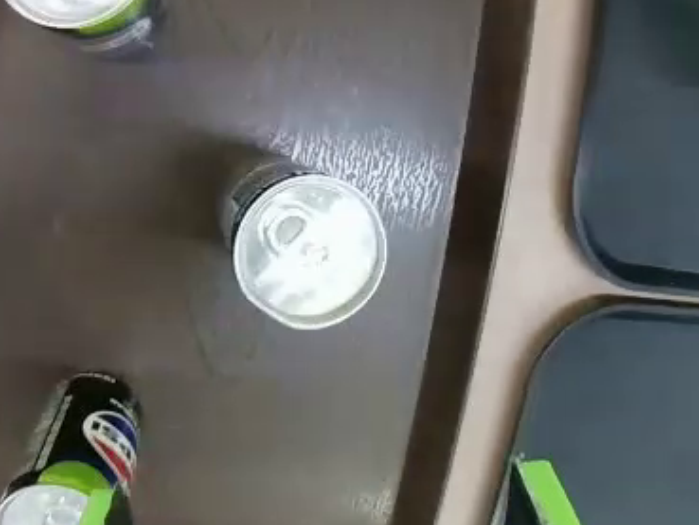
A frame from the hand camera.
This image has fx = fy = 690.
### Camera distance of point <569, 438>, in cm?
It's 41.1 cm away.

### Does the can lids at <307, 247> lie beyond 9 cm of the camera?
yep

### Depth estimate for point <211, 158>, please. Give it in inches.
Somewhere near 12.9 in.

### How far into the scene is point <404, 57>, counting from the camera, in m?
It's about 0.337 m away.

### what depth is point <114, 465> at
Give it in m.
I'd estimate 0.264 m.

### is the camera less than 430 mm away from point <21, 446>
yep

